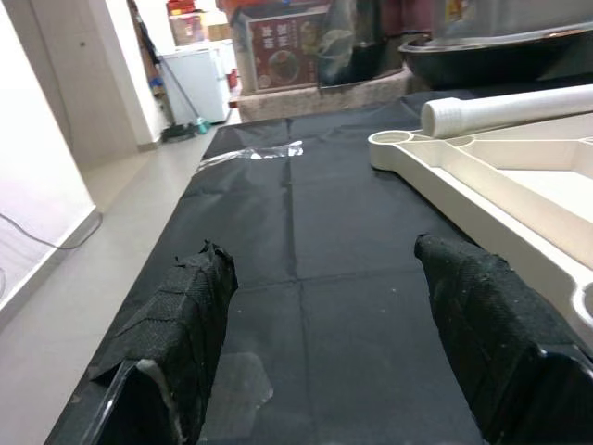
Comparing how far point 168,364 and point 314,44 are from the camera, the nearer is point 168,364.
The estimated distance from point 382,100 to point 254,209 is 81.2 centimetres.
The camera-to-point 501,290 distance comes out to 7.2 centimetres.
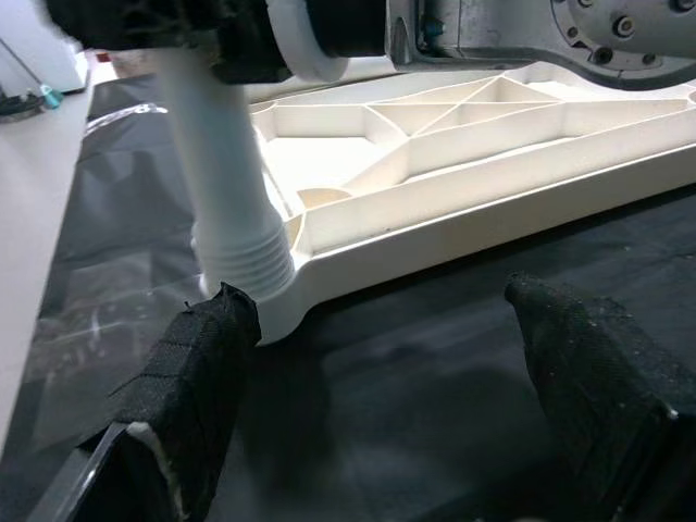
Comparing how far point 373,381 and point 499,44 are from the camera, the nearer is point 499,44.
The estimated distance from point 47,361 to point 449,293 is 24.6 centimetres.
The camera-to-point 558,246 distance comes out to 29.8 centimetres.
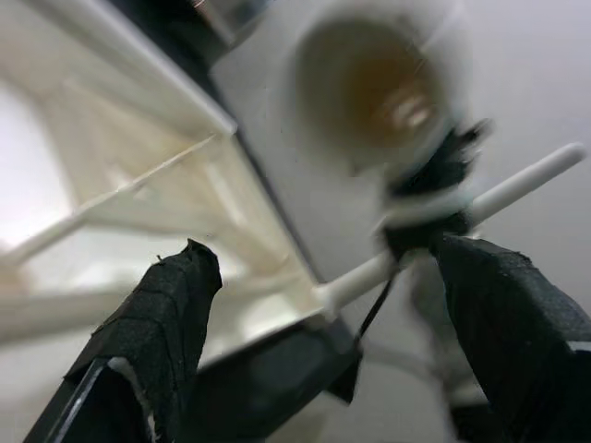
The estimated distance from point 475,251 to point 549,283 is 1.7 centimetres.
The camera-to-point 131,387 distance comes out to 6.1 centimetres.
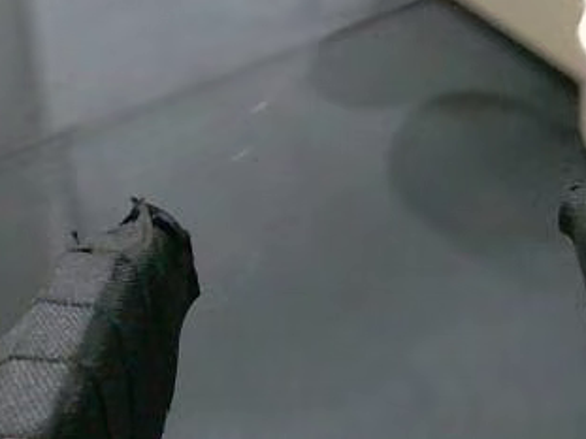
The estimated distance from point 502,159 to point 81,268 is 14.2 centimetres.
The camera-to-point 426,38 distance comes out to 24.1 centimetres.
